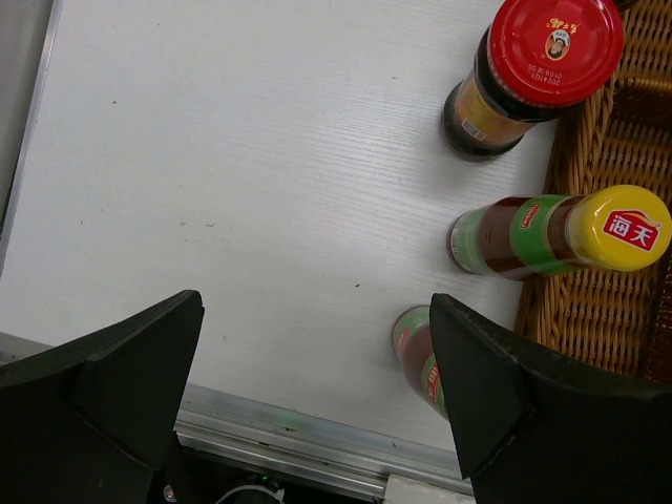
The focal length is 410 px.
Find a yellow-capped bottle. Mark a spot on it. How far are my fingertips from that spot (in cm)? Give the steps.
Where the fingertips would meet: at (313, 302), depth: about 14.9 cm
Yellow-capped bottle: at (616, 228), depth: about 15.0 cm
Ahead = object depth - fingertip depth = 15.0 - 14.9 = 0.1 cm
Right of the fingertips: about 11.2 cm
Down from the fingertips: about -2.7 cm
Total distance = sqrt(ahead^2 + right^2 + down^2) = sqrt(0.1^2 + 11.2^2 + (-2.7)^2) = 11.5 cm
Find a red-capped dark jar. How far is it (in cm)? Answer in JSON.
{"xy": [547, 53], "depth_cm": 20.5}
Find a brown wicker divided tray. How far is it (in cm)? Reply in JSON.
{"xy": [607, 319], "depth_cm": 32.8}
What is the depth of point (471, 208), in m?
0.34
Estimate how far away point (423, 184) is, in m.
0.34
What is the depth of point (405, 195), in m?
0.34
